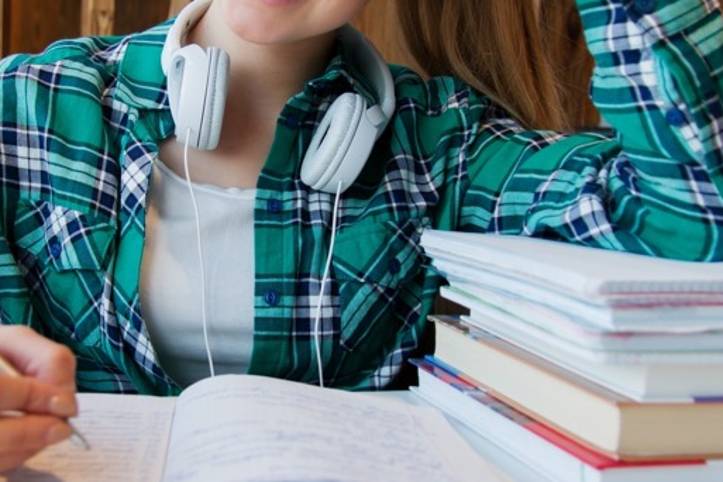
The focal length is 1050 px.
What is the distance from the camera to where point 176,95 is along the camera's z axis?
3.85 feet

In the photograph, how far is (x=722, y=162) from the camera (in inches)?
41.0

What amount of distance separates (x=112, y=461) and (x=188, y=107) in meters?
0.56

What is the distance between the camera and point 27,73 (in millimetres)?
1182

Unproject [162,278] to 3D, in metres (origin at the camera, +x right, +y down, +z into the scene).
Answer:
(-0.22, 0.04, 1.16)

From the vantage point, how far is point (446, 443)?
763 millimetres

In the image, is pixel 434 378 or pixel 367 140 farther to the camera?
pixel 367 140

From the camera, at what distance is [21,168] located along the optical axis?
116cm

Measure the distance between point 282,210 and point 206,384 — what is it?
419 millimetres

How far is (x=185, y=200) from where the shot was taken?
1.21 metres

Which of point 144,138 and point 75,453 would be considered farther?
point 144,138

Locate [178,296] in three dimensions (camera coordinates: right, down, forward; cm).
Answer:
(-20, 6, 116)

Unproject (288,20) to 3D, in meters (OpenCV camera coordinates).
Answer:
(-0.08, -0.25, 1.17)

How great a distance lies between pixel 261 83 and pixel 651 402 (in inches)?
28.9

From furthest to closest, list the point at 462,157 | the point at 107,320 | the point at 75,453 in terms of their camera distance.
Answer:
the point at 462,157 → the point at 107,320 → the point at 75,453

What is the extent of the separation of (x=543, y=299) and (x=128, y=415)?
12.6 inches

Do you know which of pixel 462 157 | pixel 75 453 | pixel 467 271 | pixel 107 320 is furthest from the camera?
pixel 462 157

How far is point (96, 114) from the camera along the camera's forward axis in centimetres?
119

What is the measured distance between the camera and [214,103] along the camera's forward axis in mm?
1150

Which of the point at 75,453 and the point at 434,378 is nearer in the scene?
the point at 75,453

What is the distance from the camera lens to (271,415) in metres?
0.71

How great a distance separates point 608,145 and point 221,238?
455 mm

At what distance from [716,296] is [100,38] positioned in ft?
2.93
